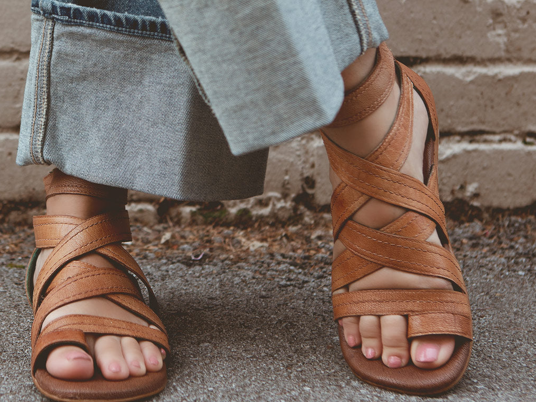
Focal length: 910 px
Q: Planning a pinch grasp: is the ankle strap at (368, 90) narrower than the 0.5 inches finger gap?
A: No
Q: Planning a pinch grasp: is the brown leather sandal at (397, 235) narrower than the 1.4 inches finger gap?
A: No
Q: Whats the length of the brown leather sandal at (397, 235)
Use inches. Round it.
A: 11 inches
